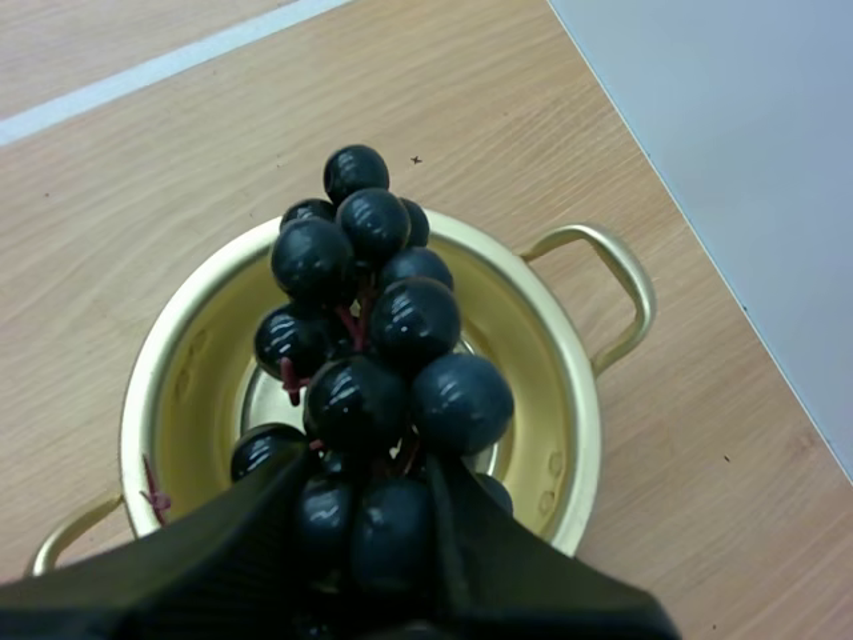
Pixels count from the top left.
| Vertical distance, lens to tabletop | 25.6 centimetres. |
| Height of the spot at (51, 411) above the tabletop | 0.0 centimetres. |
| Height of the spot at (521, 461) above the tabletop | 6.3 centimetres. |
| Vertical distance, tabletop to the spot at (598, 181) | 0.0 centimetres. |
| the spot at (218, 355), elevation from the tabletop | 5.0 centimetres. |
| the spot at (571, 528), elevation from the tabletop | 7.5 centimetres. |
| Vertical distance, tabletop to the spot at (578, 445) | 7.3 centimetres. |
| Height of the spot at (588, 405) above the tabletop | 7.5 centimetres. |
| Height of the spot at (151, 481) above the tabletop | 7.3 centimetres. |
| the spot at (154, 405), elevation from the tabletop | 7.1 centimetres. |
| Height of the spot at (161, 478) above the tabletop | 7.0 centimetres. |
